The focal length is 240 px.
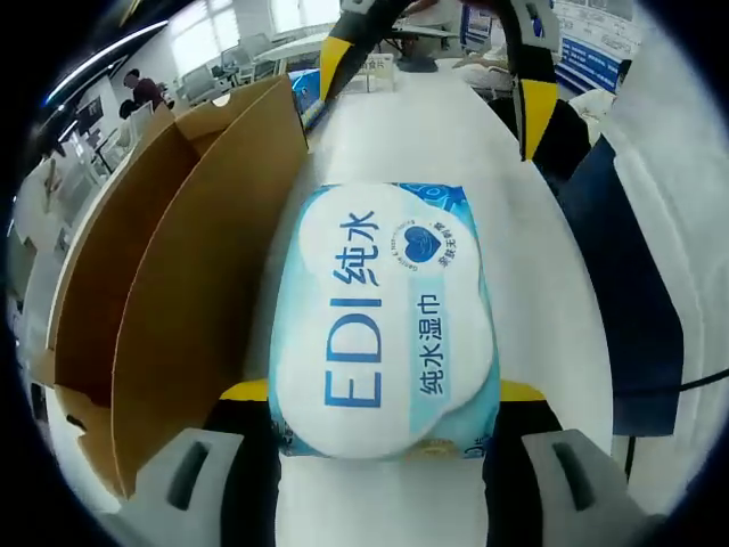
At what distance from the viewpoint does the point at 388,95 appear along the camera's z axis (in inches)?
11.89

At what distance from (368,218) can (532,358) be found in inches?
5.14

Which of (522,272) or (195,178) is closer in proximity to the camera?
(195,178)

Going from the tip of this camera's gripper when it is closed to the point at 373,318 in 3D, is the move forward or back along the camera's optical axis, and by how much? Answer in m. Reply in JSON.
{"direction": "back", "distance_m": 0.046}

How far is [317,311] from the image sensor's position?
3.17 inches

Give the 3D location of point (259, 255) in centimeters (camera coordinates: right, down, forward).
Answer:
(-8.3, -1.4, 15.2)

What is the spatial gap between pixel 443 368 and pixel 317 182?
18.7cm

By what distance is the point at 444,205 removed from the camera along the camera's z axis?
0.338 feet

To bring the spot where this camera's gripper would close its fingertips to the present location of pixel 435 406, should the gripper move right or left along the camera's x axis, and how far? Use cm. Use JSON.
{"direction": "right", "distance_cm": 2.1}

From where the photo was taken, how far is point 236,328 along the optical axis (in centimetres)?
12.4

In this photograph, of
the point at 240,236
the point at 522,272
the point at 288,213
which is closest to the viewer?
the point at 240,236

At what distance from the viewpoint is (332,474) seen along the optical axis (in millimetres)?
98

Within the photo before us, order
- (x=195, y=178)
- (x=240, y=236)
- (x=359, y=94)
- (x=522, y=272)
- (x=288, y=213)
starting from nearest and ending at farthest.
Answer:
(x=195, y=178) < (x=240, y=236) < (x=522, y=272) < (x=288, y=213) < (x=359, y=94)

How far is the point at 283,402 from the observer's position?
0.068 metres

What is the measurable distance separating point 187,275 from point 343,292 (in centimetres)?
7.2

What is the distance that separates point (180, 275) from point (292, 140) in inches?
6.26

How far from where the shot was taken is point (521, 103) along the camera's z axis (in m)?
0.079

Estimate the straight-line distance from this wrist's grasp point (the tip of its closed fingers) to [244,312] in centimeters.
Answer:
8.8

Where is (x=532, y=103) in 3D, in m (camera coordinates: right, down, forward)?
(0.076, -0.086, 0.076)

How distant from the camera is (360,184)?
10.7 centimetres

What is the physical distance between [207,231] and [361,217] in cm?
7.6

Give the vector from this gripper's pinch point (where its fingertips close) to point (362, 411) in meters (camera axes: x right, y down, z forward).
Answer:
(-0.002, -0.008, -0.058)

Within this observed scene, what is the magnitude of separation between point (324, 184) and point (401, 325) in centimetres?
16.4

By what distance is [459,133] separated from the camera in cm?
23.9

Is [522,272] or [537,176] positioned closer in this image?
[522,272]

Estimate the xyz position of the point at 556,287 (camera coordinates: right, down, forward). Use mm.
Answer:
(134, 9, 145)

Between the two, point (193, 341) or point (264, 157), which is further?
point (264, 157)
